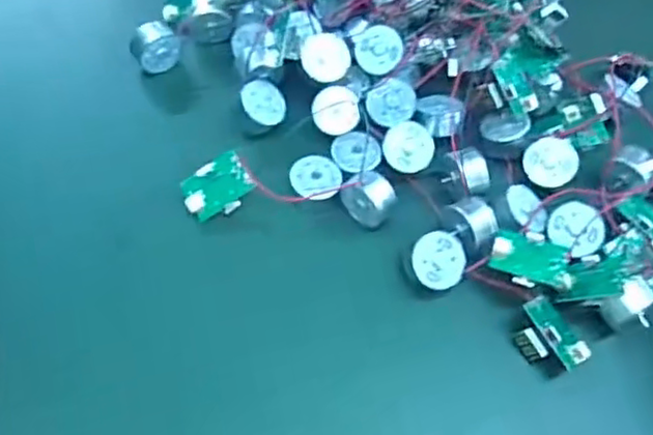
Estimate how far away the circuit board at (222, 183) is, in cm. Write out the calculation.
Endpoints: (186, 209), (246, 170)
Real span ~ 3.3 cm
Span in pixels = sqrt((246 - 186)**2 + (209 - 170)**2) = 72 px
Focal length ~ 690 px
Depth = focal length * real span / span in pixels = 690 * 3.3 / 72 = 31.6 cm
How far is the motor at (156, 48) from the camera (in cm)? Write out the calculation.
Endpoints: (156, 20), (156, 75)
Real span ~ 2.9 cm
Span in pixels = 75 - 20 = 55 px
Depth = focal length * real span / span in pixels = 690 * 2.9 / 55 = 36.4 cm
